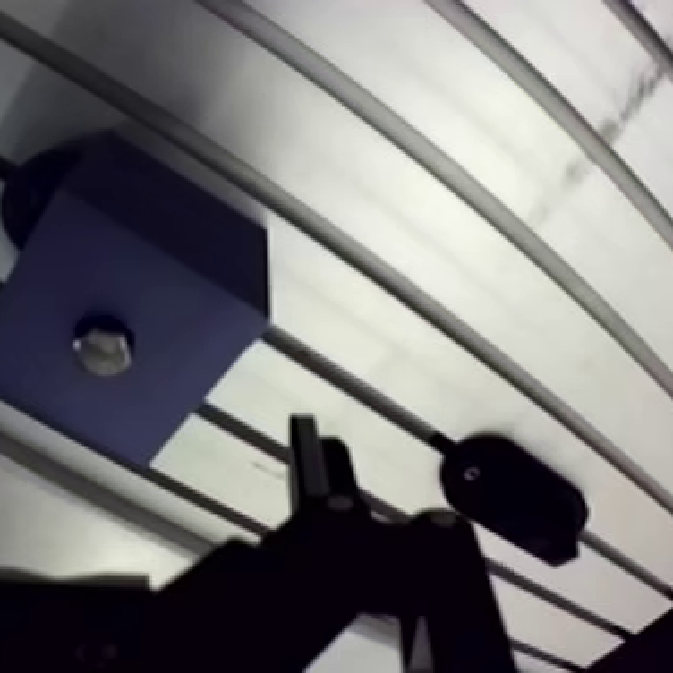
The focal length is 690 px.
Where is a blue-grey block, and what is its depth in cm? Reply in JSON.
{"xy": [145, 255], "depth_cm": 19.7}
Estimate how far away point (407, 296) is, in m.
0.290
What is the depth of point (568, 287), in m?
0.285
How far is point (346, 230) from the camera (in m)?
0.265
